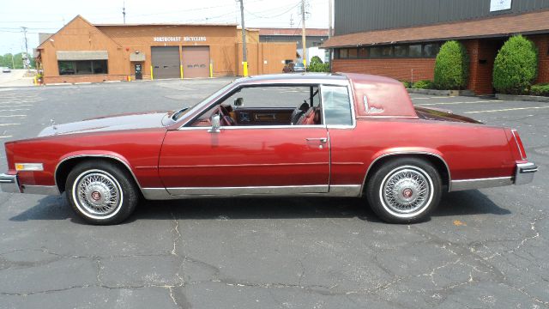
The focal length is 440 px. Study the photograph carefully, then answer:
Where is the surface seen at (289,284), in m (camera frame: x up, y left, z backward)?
(-1.00, -0.12, -3.36)

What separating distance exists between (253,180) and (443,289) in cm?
200

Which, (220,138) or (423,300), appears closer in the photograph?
(423,300)

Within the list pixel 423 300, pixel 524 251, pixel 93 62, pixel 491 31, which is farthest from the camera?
pixel 93 62

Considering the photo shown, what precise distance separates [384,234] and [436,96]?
56.5 ft

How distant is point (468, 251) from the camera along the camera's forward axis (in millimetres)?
3879

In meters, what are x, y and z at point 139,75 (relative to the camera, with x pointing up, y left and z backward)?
(9.15, 15.58, -50.56)

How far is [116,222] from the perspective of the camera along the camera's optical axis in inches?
180

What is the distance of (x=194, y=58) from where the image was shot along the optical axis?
53594 millimetres

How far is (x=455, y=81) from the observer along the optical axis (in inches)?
779

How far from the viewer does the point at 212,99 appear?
4.45 m

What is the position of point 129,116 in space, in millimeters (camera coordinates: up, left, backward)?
(472, 1797, -5418)

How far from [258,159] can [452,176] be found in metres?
1.97

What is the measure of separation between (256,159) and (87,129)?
1860 millimetres

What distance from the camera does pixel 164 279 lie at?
346 centimetres

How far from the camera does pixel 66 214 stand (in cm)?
495

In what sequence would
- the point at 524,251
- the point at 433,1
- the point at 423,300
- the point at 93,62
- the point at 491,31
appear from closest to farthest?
the point at 423,300 < the point at 524,251 < the point at 491,31 < the point at 433,1 < the point at 93,62

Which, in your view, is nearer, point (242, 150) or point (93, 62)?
point (242, 150)

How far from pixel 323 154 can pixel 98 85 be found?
3960 centimetres

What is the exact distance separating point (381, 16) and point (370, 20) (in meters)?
1.42

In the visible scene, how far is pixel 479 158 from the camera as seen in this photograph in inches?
173

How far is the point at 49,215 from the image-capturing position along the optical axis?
16.2 ft

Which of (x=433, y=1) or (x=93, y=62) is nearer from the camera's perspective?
(x=433, y=1)
